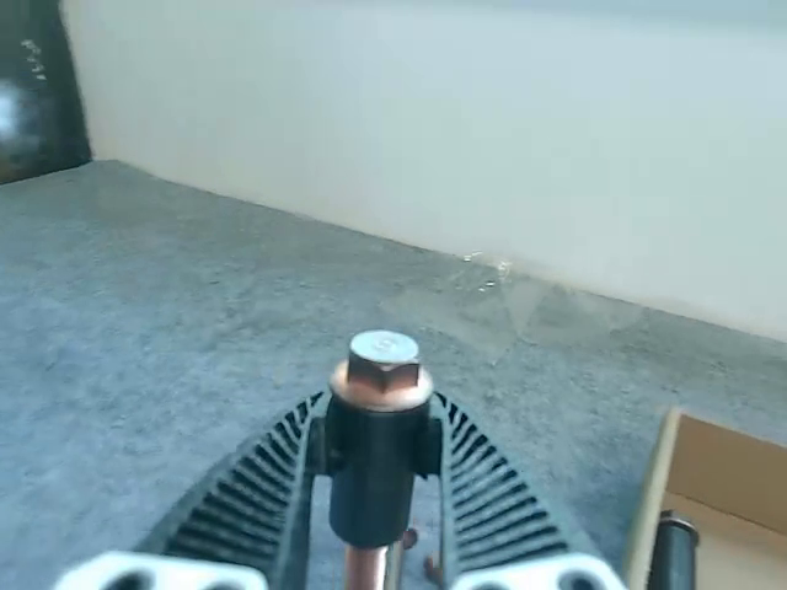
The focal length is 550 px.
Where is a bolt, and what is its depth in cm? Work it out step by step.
Pixel: (384, 363)
Opposite edges: (348, 361), (418, 361)
Span in pixels = 418 - 348 = 70 px
Physical span ≈ 1.4 cm
Distance = focal length * physical span / span in pixels = 550 * 1.4 / 70 = 11.0 cm
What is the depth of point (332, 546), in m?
0.248
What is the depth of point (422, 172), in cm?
51.2
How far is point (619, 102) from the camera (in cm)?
41.0
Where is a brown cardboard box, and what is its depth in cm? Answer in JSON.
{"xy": [715, 473], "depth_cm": 26.6}
